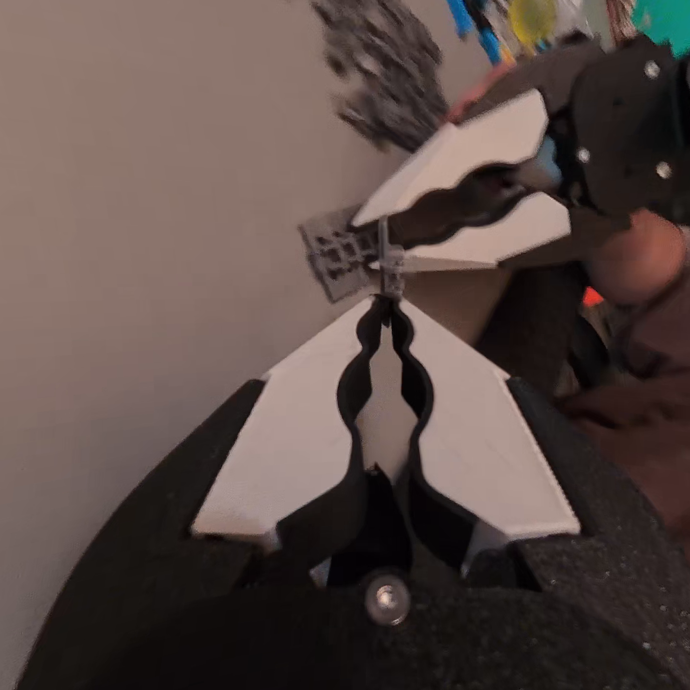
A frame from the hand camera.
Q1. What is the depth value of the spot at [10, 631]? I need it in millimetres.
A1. About 111 millimetres from the camera.

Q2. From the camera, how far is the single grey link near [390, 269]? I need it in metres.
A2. The single grey link near [390, 269] sits about 0.139 metres away.

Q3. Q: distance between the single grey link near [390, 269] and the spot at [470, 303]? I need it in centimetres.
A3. About 16.0 centimetres.

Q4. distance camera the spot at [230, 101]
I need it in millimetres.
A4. 167 millimetres.

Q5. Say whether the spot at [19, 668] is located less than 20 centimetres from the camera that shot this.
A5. yep

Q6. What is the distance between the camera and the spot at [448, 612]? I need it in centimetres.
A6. 5.0 centimetres or so.

